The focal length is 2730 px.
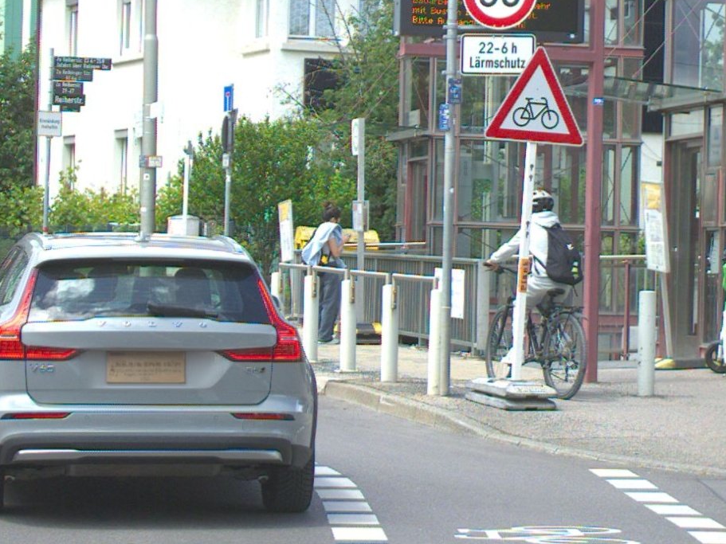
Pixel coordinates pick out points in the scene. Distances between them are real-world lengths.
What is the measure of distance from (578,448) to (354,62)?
28784 millimetres

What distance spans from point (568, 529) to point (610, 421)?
6.09 m

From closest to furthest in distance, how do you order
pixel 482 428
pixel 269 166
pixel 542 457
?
1. pixel 542 457
2. pixel 482 428
3. pixel 269 166

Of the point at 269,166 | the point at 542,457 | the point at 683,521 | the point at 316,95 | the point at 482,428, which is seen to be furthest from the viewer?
the point at 316,95

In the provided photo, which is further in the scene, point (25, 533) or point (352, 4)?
point (352, 4)

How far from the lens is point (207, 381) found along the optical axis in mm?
13245

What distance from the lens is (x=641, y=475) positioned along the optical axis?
17.4m

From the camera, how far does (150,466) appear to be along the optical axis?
1309cm

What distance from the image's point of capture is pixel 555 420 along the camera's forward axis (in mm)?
20283

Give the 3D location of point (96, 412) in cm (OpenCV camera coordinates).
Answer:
(-129, 68, 1319)

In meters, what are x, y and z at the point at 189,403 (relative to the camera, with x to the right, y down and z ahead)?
(-0.84, 0.63, 13.24)

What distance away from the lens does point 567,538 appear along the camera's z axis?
13.7m

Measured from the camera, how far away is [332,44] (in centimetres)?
5446

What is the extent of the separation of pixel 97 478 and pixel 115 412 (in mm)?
457

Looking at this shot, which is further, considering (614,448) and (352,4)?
(352,4)

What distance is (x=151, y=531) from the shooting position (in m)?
13.7

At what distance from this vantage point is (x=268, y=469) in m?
13.2

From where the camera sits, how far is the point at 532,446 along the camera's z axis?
19.1m

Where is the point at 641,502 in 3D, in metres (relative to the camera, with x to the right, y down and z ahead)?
(1.60, 1.31, 15.67)

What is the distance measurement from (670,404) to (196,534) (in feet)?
28.0

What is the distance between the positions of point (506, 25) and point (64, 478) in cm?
865

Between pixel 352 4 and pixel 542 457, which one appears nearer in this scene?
pixel 542 457

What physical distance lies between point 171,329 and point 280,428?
71 centimetres
